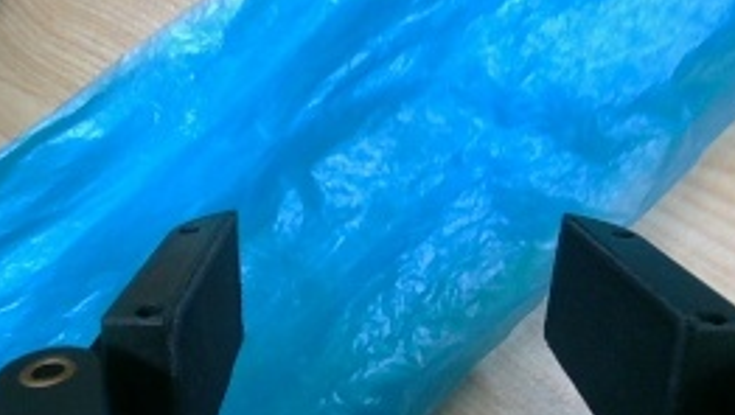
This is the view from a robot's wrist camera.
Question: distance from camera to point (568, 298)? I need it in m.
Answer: Approximately 0.092 metres.

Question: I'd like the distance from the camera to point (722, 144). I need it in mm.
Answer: It's roughly 152 millimetres from the lens.

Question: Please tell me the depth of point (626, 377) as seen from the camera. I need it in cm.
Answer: It's roughly 7.7 centimetres from the lens.

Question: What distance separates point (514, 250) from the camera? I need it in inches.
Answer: Point (514, 250) sits about 5.0 inches away.

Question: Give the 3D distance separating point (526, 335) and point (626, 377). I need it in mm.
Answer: The distance is about 54 millimetres.

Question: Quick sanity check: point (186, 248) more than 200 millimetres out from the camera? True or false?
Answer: False.

